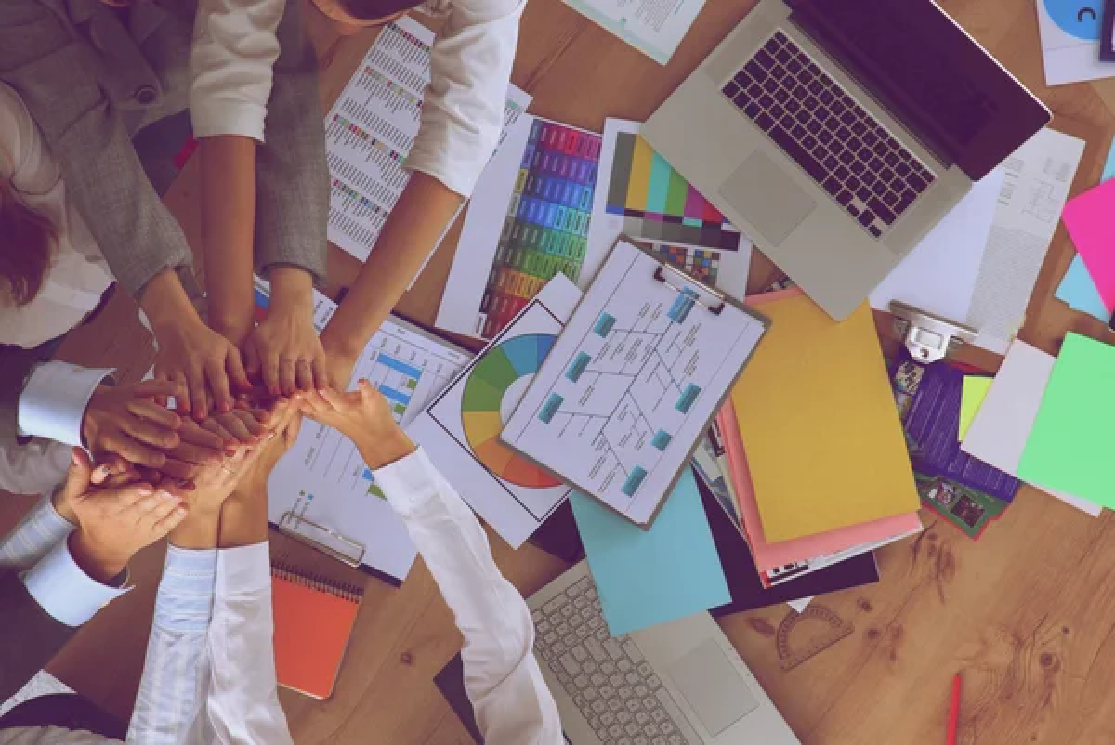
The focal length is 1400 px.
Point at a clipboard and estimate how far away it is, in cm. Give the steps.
Pixel: (684, 400)
Endpoints: (569, 482), (695, 281)
Apparent size = sqrt((695 - 569)^2 + (482 - 281)^2) = 237 px
Real size ≈ 30.6 cm
Distance = focal length * real size / apparent size = 1400 * 30.6 / 237 = 180.8 cm
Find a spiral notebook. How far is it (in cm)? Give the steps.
Pixel: (311, 628)
Endpoints: (311, 576), (311, 695)
Apparent size = 695 - 576 = 119 px
Real size ≈ 15.1 cm
Distance = focal length * real size / apparent size = 1400 * 15.1 / 119 = 177.6 cm
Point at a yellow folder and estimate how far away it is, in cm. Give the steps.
Pixel: (820, 422)
Endpoints: (796, 290), (840, 526)
Apparent size = sqrt((840 - 796)^2 + (526 - 290)^2) = 240 px
Real size ≈ 30.9 cm
Distance = focal length * real size / apparent size = 1400 * 30.9 / 240 = 180.2 cm
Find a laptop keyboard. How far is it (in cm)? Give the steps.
Pixel: (827, 134)
Endpoints: (749, 60), (907, 209)
Apparent size = sqrt((907 - 749)^2 + (209 - 60)^2) = 217 px
Real size ≈ 27.9 cm
Distance = focal length * real size / apparent size = 1400 * 27.9 / 217 = 180.0 cm
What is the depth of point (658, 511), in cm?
179.5
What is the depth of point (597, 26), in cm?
184.2
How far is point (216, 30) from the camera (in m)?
1.611
